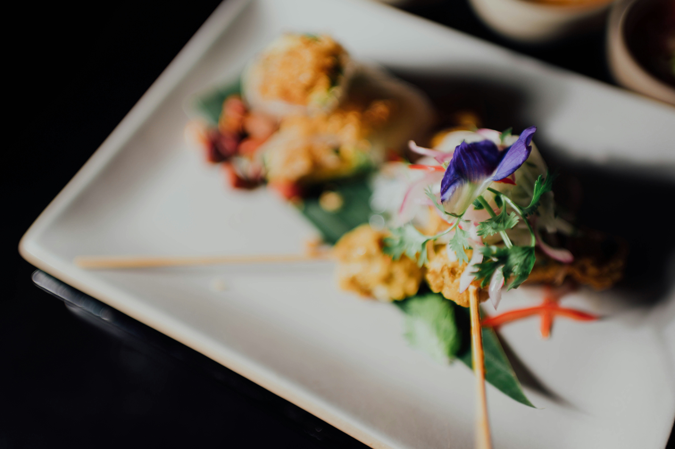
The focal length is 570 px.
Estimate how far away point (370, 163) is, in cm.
22.9
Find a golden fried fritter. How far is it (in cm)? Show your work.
Position in the image: (374, 267)
Endpoints: (336, 243), (416, 292)
Apparent size = √((416 - 336)² + (292 - 243)²) = 94 px
Real size ≈ 3.3 cm
Depth = focal length · real size / apparent size = 570 · 3.3 / 94 = 20.0 cm
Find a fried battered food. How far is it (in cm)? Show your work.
Position in the image: (325, 143)
Endpoints: (268, 167), (391, 113)
Apparent size = √((391 - 268)² + (167 - 113)²) = 134 px
Real size ≈ 5.3 cm
Depth = focal length · real size / apparent size = 570 · 5.3 / 134 = 22.5 cm
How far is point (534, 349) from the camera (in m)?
0.202
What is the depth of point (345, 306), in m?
0.214
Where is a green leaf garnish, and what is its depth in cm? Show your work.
Position in the image: (455, 339)
Endpoints: (395, 301), (532, 405)
Apparent size = √((532 - 395)² + (405 - 301)²) = 172 px
Real size ≈ 6.0 cm
Depth = focal length · real size / apparent size = 570 · 6.0 / 172 = 19.9 cm
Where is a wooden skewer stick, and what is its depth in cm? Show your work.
Position in the image: (189, 261)
Endpoints: (75, 263), (329, 255)
Apparent size = √((329 - 75)² + (263 - 255)²) = 254 px
Real size ≈ 9.6 cm
Depth = focal length · real size / apparent size = 570 · 9.6 / 254 = 21.5 cm
